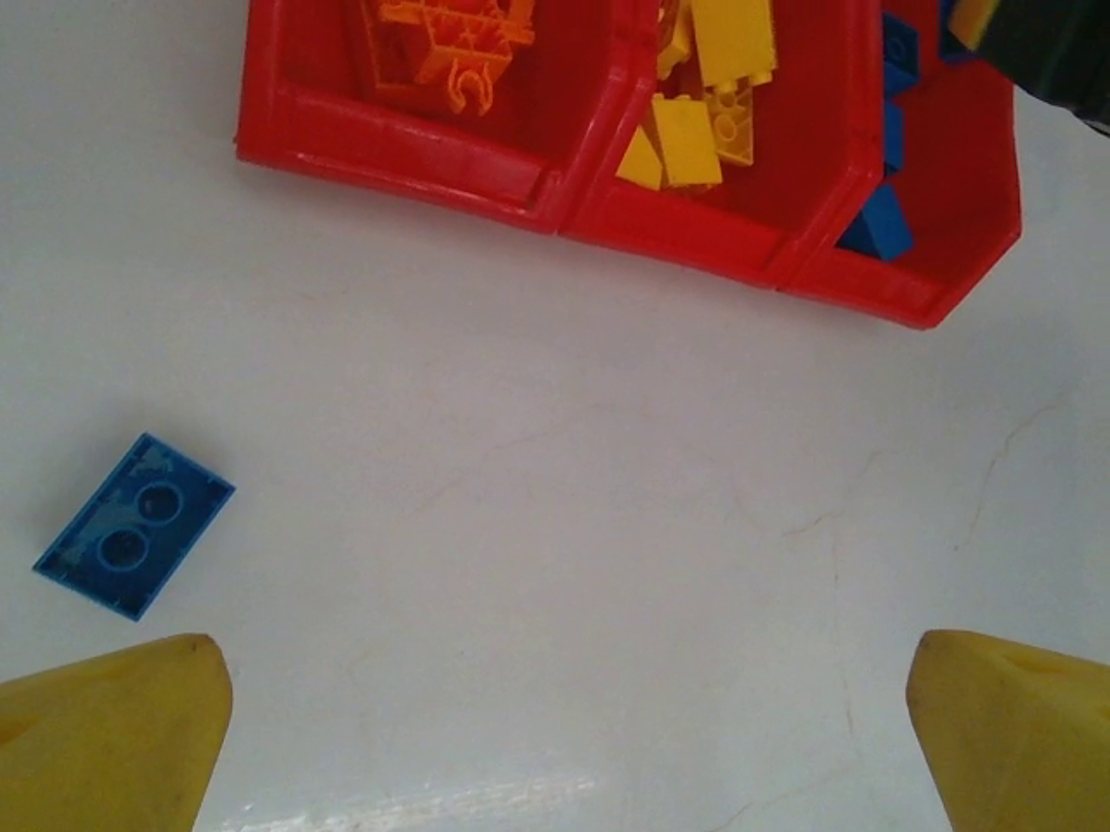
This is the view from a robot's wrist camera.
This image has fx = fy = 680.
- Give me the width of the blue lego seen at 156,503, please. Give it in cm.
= 3.1
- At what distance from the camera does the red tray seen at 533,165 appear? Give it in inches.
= 9.9
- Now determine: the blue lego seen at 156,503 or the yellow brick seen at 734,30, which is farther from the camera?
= yellow brick
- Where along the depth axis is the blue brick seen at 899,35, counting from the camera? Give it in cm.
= 37.8
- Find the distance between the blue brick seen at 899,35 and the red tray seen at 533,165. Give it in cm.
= 26.5
